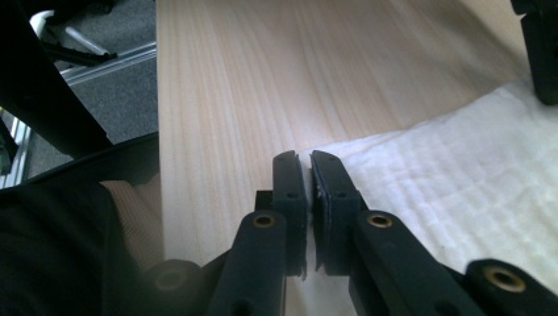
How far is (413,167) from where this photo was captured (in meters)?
0.114

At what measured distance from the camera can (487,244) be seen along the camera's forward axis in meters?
0.098

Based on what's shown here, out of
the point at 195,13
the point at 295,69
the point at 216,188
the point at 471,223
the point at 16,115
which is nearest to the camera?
the point at 471,223

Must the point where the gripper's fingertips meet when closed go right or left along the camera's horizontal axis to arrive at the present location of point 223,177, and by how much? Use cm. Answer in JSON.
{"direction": "left", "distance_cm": 3.3}

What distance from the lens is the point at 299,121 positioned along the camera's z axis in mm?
133

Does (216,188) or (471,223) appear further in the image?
(216,188)

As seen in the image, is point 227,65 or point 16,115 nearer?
point 227,65

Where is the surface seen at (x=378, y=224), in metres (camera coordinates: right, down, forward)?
(0.024, 0.016, 0.070)

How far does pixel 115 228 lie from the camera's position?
7.88 inches

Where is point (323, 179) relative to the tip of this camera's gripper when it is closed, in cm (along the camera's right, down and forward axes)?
(0.4, 0.0, -2.9)

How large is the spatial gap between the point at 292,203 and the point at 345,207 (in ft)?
0.045

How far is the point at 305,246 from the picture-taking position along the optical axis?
8.0cm

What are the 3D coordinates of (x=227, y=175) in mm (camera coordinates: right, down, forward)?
(-23, 8, 126)

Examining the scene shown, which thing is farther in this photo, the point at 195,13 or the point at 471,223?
the point at 195,13

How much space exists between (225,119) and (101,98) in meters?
1.194

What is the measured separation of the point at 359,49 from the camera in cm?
14.7

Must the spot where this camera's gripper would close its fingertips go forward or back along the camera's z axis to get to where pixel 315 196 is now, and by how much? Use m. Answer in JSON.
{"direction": "back", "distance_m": 0.025}

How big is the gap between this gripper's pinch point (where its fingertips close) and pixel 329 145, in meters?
0.022

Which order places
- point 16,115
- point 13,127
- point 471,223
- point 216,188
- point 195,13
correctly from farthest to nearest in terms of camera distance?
point 13,127
point 16,115
point 195,13
point 216,188
point 471,223

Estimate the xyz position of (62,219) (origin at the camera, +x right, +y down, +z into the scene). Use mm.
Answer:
(-151, 43, 198)

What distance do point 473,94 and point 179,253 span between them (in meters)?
0.142

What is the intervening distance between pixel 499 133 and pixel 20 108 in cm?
40.6

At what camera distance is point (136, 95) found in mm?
1088

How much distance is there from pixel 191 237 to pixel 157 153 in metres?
0.229

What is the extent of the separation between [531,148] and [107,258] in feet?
0.752

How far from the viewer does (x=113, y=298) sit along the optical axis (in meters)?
0.165

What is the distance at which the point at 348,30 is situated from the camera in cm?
15.4
